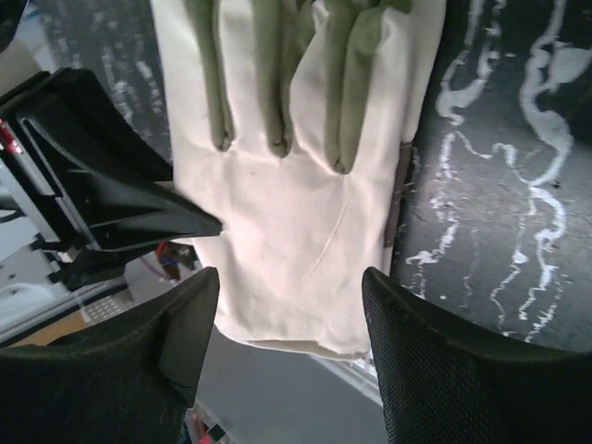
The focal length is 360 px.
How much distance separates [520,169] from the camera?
0.180 meters

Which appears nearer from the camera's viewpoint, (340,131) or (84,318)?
(340,131)

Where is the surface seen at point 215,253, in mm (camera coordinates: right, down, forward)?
(-56, 19, 252)

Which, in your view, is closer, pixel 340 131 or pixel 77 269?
pixel 340 131

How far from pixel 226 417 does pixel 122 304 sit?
35.9 centimetres

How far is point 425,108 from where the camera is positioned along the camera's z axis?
0.202 metres

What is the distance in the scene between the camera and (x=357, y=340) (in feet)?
0.902

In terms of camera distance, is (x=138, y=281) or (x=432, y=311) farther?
(x=138, y=281)

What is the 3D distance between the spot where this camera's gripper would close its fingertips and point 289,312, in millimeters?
130

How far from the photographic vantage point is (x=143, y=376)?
3.05 inches

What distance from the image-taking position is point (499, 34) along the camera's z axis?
16.4 cm

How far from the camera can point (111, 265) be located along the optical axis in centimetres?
46.5

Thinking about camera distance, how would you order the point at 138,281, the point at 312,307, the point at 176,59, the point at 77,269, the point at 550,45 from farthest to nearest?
the point at 138,281
the point at 77,269
the point at 312,307
the point at 176,59
the point at 550,45

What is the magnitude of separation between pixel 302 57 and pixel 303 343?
0.678 feet

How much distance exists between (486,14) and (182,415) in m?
0.203

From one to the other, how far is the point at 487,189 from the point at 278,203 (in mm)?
118

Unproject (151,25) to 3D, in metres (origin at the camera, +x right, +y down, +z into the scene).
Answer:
(-0.145, -0.200, 0.357)

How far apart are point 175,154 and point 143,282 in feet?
1.890

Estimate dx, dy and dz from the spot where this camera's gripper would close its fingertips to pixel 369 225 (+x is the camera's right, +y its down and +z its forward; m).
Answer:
(0.047, -0.020, 0.074)

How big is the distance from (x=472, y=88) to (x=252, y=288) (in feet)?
0.604

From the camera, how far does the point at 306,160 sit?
0.677ft

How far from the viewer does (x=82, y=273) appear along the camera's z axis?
444mm

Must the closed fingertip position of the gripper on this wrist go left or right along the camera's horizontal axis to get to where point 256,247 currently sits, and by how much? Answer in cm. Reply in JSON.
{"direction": "left", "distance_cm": 2.4}

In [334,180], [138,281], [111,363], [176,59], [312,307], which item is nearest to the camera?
[111,363]

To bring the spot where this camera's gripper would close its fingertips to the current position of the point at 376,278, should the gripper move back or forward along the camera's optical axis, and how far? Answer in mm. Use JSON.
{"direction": "back", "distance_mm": 19}

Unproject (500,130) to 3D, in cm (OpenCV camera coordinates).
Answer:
(10.2, -4.8, 18.0)

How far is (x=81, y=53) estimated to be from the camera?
1.661 feet
